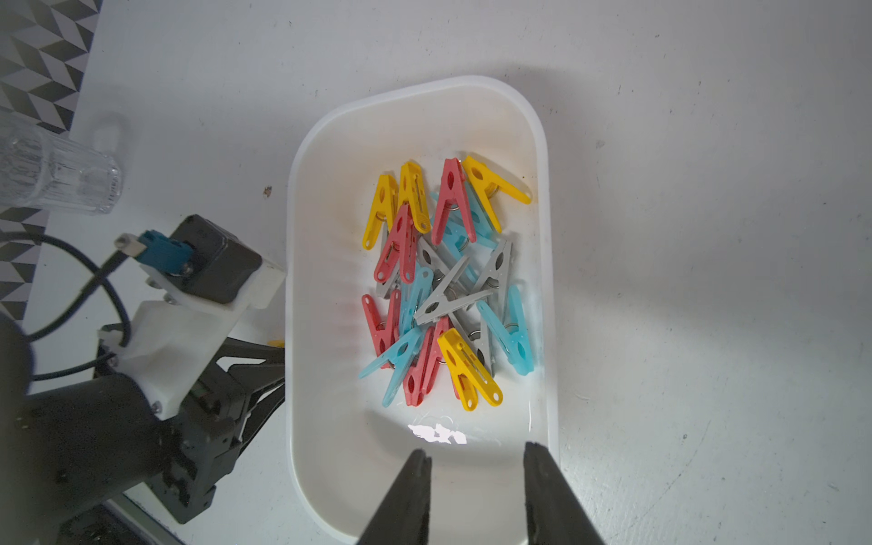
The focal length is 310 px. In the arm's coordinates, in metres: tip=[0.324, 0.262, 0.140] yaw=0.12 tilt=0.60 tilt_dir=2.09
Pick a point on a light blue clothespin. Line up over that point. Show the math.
Light blue clothespin: pixel (404, 349)
Where the gripper would land: (495, 375)
Error right in the picture ≈ -0.063 m
Error up in the picture ≈ 0.016 m
Picture right, in the arm's axes = (cos(yaw), sin(yaw)) = (cos(0.12), sin(0.12)) = (0.993, 0.120)
Picture up, in the arm's axes = (-sin(yaw), cos(yaw)) = (-0.120, 0.993)
Move = error right × picture right + error up × picture up = -0.063 × (0.993, 0.120) + 0.016 × (-0.120, 0.993) = (-0.064, 0.008) m
New position = tip + move = (0.324, 0.262) + (-0.064, 0.008) = (0.260, 0.270) m
Distance to move = √((-0.064)² + 0.008²) = 0.064 m
Lined up before the move (within 0.02 m)? 0.064 ≥ 0.02, so no
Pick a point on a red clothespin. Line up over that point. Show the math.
Red clothespin: pixel (452, 190)
Where the gripper would land: (495, 375)
Error right in the picture ≈ -0.025 m
Error up in the picture ≈ 0.117 m
Picture right, in the arm's axes = (cos(yaw), sin(yaw)) = (cos(0.12), sin(0.12)) = (0.993, 0.120)
Picture up, in the arm's axes = (-sin(yaw), cos(yaw)) = (-0.120, 0.993)
Move = error right × picture right + error up × picture up = -0.025 × (0.993, 0.120) + 0.117 × (-0.120, 0.993) = (-0.039, 0.113) m
New position = tip + move = (0.324, 0.262) + (-0.039, 0.113) = (0.285, 0.375) m
Distance to move = √((-0.039)² + 0.113²) = 0.120 m
Lined up before the move (within 0.02 m)? 0.120 ≥ 0.02, so no
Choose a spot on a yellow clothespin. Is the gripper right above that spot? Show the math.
Yellow clothespin: pixel (383, 210)
Where the gripper would land: (495, 375)
Error right in the picture ≈ -0.080 m
Error up in the picture ≈ 0.109 m
Picture right, in the arm's axes = (cos(yaw), sin(yaw)) = (cos(0.12), sin(0.12)) = (0.993, 0.120)
Picture up, in the arm's axes = (-sin(yaw), cos(yaw)) = (-0.120, 0.993)
Move = error right × picture right + error up × picture up = -0.080 × (0.993, 0.120) + 0.109 × (-0.120, 0.993) = (-0.093, 0.099) m
New position = tip + move = (0.324, 0.262) + (-0.093, 0.099) = (0.231, 0.361) m
Distance to move = √((-0.093)² + 0.099²) = 0.136 m
Lined up (within 0.02 m)? 0.136 ≥ 0.02, so no
